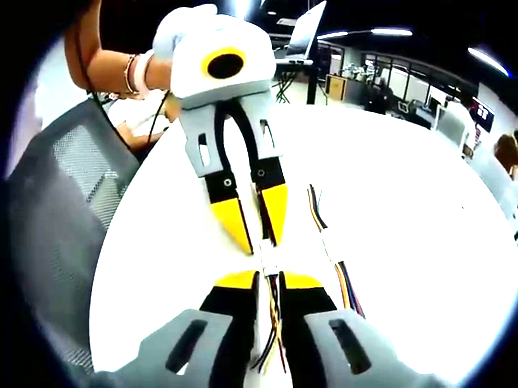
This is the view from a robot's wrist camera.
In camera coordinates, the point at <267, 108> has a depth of 125 millimetres.
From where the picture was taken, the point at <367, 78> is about 2988 millimetres away.
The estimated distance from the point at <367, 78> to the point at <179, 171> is 4917 millimetres.
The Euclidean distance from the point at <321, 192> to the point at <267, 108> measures 114 millimetres.
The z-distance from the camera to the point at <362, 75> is 3028 millimetres.
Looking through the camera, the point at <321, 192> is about 193 millimetres away.
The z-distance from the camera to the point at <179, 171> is 224 millimetres.
